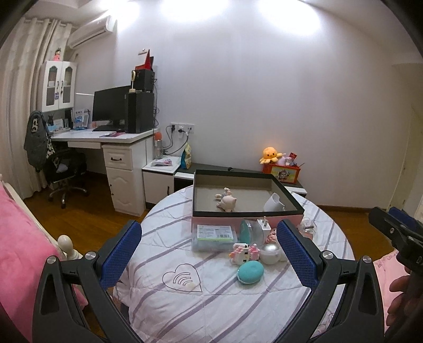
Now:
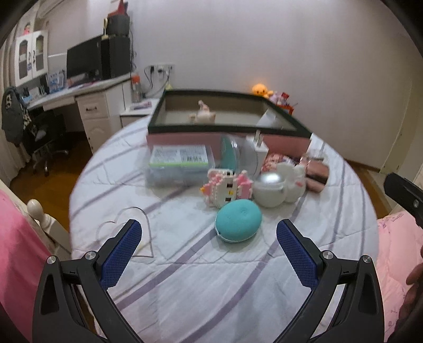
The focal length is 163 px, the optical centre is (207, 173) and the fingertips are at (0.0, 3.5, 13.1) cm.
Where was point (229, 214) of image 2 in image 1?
[245, 268]
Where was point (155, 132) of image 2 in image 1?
[198, 215]
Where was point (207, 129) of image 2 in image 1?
[232, 215]
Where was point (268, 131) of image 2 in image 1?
[272, 213]
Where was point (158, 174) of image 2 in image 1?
[201, 245]
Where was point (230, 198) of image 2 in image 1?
[245, 260]
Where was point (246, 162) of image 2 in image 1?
[256, 237]
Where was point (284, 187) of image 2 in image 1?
[278, 253]
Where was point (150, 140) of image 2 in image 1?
[194, 220]
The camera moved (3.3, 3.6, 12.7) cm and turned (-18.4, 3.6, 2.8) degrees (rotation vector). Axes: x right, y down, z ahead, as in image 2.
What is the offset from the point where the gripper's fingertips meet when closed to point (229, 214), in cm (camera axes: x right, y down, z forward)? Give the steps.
In image 1: (245, 268)
Lens distortion: too large to triangulate
Depth ≈ 14.7 cm
Right of the camera = (x - centre x) * depth / focal length = (229 - 207) * 14.7 / 163 = 2.0 cm
Down from the camera = (y - centre y) * depth / focal length = (214 - 173) * 14.7 / 163 = 3.7 cm
Offset = (right, down, depth) - fingertips = (2.0, 3.7, 14.7) - (0.0, 3.5, 13.1) = (2.0, 0.2, 1.6) cm
Is that point where the fingertips would close? maybe
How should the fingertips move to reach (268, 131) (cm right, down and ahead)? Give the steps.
In image 1: (272, 213)
Lens distortion: too large to triangulate
Depth ≈ 23.0 cm
Right of the camera ≈ 9.3 cm
Down from the camera ≈ -6.5 cm
Offset = (right, down, depth) - fingertips = (9.3, -6.5, 23.0) - (0.0, 3.5, 13.1) = (9.3, -10.0, 9.9) cm
Is that point where the fingertips would close? no
